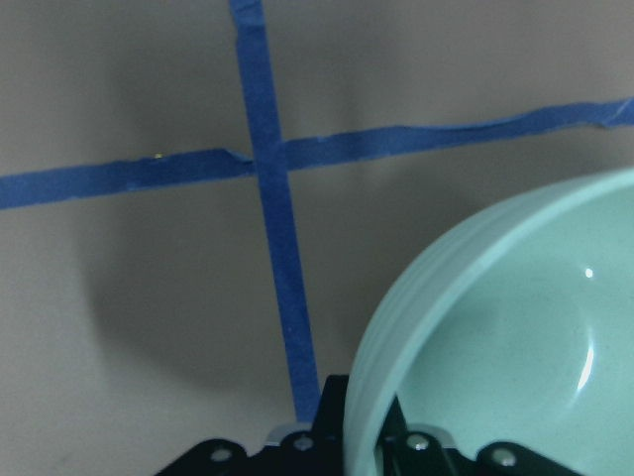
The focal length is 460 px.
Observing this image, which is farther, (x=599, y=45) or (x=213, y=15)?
(x=599, y=45)

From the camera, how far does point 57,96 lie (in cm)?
13.6

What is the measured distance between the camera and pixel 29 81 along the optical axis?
0.13 meters

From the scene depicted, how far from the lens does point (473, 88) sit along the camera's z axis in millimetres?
159

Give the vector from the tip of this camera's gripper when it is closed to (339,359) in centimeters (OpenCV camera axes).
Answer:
(-0.5, -1.4, 0.8)

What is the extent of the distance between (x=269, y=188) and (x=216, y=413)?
81mm

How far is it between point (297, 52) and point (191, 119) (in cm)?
4.0

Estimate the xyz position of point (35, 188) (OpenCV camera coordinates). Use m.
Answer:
(-0.087, -0.016, 0.140)

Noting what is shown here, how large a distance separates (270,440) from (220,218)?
0.07 metres

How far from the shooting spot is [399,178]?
0.16m

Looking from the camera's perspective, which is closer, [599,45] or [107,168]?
[107,168]

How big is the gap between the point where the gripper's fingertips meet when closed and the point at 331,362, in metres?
0.02

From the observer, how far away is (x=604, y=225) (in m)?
0.15

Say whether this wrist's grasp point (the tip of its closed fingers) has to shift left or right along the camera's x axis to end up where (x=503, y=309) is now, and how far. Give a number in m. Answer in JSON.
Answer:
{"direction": "right", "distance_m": 0.053}

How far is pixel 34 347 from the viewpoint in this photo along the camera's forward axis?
14.7cm

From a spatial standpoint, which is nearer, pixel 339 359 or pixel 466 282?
pixel 466 282

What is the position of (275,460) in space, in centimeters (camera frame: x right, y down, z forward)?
(-1.0, 5.3, 10.9)

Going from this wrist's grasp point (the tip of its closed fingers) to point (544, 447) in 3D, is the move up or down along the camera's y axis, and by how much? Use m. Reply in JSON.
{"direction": "down", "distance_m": 0.019}

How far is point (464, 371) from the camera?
0.17 meters

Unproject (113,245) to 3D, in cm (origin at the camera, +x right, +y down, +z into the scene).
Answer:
(-6.6, 0.2, 14.7)

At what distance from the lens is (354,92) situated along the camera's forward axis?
0.497 feet

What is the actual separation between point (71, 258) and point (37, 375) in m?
0.04

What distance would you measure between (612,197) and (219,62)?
0.13 m

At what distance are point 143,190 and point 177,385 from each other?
0.220 feet

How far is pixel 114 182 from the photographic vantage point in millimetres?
144
